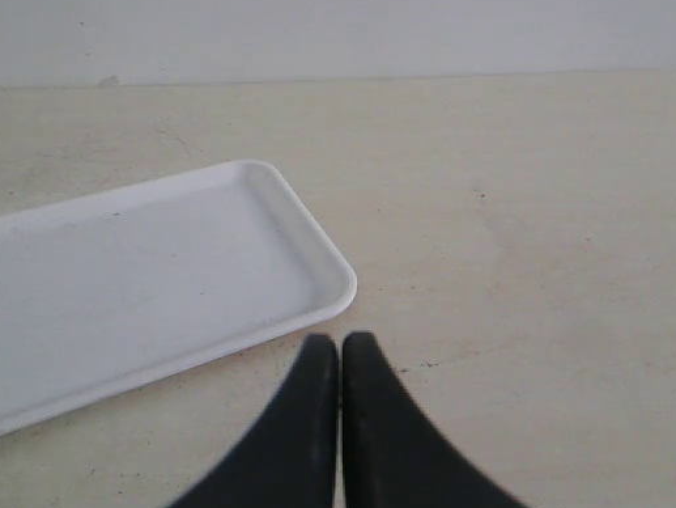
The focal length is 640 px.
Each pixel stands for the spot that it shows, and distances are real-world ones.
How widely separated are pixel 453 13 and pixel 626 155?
216mm

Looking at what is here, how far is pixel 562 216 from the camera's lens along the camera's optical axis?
46.1 centimetres

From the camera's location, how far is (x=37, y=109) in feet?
2.034

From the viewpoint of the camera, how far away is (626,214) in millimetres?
462

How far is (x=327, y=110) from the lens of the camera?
0.606 m

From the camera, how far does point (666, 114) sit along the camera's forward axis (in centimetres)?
58.1

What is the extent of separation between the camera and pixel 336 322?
38.4 cm

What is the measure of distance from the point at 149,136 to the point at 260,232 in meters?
0.187

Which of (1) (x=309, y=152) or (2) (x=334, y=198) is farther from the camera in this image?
(1) (x=309, y=152)

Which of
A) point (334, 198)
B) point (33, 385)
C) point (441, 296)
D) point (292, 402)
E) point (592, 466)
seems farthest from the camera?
point (334, 198)

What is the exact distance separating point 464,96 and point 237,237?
29.7cm

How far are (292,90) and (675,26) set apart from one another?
386 millimetres

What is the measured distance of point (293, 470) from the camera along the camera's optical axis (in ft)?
0.247

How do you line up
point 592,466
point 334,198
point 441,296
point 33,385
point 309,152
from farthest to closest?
point 309,152 → point 334,198 → point 441,296 → point 33,385 → point 592,466

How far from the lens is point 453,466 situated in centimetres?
7.6

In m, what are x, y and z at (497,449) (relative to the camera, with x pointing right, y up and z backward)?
(0.076, -0.093, -0.317)

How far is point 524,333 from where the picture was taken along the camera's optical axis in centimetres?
37.4

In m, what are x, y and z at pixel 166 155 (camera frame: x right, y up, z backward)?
(-0.145, 0.084, -0.544)

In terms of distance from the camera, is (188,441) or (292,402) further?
(188,441)

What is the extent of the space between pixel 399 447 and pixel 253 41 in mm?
603

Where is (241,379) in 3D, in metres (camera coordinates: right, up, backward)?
(-0.052, -0.067, -0.355)

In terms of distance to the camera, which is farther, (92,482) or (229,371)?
(229,371)

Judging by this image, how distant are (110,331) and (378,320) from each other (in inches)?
6.17
